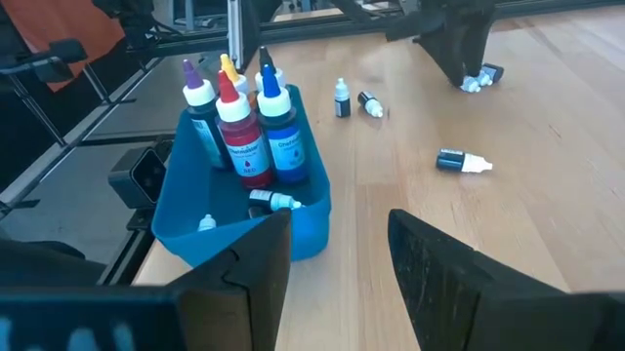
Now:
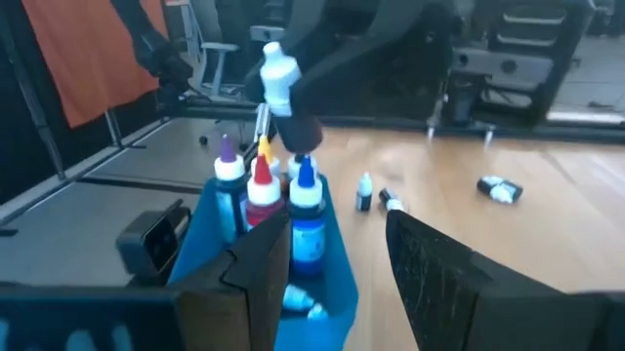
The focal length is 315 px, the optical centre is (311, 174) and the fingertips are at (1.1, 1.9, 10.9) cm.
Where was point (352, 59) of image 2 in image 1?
out of view
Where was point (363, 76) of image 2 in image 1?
out of view
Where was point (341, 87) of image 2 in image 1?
out of view
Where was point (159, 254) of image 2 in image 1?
[151, 187]
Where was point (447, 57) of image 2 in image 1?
out of view
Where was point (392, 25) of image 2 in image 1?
out of view
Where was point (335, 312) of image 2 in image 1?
[313, 202]
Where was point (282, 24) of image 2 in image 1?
out of view
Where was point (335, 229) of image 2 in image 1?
[309, 133]
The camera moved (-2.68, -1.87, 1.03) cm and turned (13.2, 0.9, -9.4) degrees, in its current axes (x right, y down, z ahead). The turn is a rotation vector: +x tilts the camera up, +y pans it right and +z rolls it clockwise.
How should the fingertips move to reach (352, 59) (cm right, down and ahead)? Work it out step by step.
Match in image 1: out of view, so can't triangulate
Depth ~ 12.9 cm
Right of the camera = (x - centre x) * depth / focal length = (352 - 311) * 12.9 / 315 = 1.7 cm
Down from the camera = (y - centre y) * depth / focal length = (59 - 174) * 12.9 / 315 = -4.7 cm
Offset = (right, down, depth) - fingertips = (1.7, -4.7, 12.9) - (1.1, 1.9, 10.9) = (0.6, -6.6, 2.0) cm
Between the fingers? no
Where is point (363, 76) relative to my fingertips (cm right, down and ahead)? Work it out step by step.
Match in image 1: out of view, so can't triangulate
Depth ~ 13.6 cm
Right of the camera = (x - centre x) * depth / focal length = (363 - 311) * 13.6 / 315 = 2.2 cm
Down from the camera = (y - centre y) * depth / focal length = (76 - 174) * 13.6 / 315 = -4.2 cm
Offset = (right, down, depth) - fingertips = (2.2, -4.2, 13.6) - (1.1, 1.9, 10.9) = (1.1, -6.1, 2.7) cm
Between the fingers? no
